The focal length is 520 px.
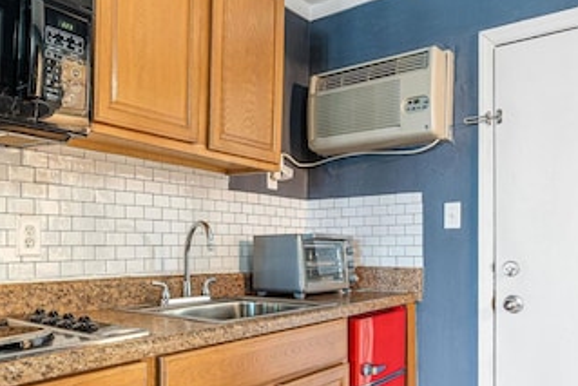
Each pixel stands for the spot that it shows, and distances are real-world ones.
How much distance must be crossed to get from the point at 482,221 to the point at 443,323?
1.65 ft

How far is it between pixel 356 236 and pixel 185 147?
125cm

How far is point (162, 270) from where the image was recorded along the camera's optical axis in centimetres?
202

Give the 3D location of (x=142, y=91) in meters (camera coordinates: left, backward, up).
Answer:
(0.46, -1.61, 0.31)

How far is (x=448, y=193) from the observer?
8.13ft

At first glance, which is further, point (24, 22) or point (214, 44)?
point (214, 44)

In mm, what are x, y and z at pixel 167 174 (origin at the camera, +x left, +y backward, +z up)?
(500, -2098, 67)

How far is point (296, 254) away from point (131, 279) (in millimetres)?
707

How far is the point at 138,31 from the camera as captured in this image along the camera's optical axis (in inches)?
63.5

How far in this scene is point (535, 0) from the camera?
2.35 m

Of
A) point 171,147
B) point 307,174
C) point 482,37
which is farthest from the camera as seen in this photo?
point 307,174

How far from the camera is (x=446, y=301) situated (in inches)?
95.1

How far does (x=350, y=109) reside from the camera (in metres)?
2.64

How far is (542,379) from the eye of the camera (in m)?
2.15

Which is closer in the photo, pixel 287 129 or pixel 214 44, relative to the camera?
pixel 214 44

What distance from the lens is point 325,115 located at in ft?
8.98

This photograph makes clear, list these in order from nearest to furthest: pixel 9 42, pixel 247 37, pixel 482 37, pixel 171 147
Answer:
pixel 9 42, pixel 171 147, pixel 247 37, pixel 482 37

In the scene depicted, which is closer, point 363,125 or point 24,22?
point 24,22

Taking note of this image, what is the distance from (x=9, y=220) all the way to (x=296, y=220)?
1.61 meters

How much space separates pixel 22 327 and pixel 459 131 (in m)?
2.00

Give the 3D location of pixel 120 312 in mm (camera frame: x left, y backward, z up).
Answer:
(574, -1684, -408)

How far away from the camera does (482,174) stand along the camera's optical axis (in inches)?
93.1

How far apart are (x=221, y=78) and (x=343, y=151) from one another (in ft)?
3.20
